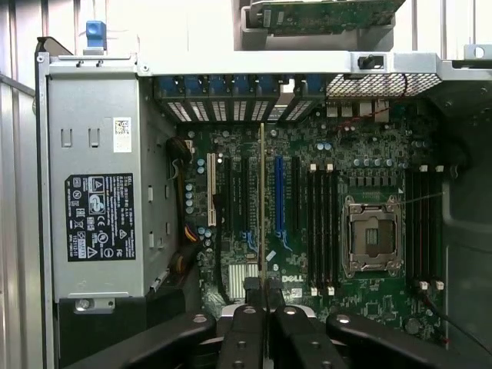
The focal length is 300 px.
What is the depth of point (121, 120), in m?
0.22
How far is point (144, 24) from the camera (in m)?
0.38
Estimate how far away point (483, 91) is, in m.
0.27
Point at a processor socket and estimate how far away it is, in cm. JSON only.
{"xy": [371, 226], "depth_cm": 37.7}
